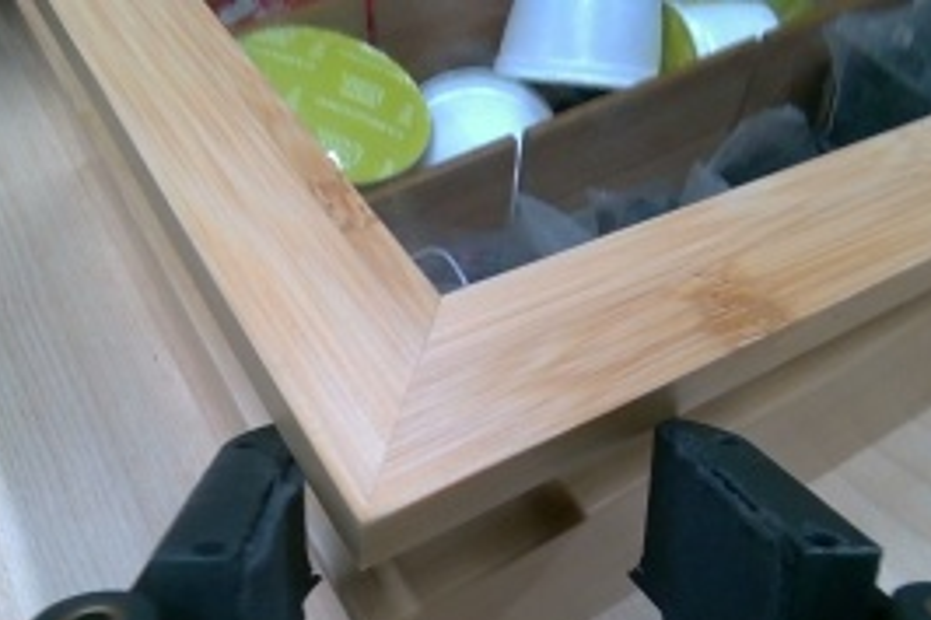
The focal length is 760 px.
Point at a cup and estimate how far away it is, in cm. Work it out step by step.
Location: (579, 43)
Edges: (502, 45), (659, 45)
Span in the image = 659 - 502 = 157 px
Real span ≈ 4.1 cm
Depth = focal length * real span / span in the image = 760 * 4.1 / 157 = 19.8 cm
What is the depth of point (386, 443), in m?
0.078
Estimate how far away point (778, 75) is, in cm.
18.5
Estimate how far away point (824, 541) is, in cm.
7.0
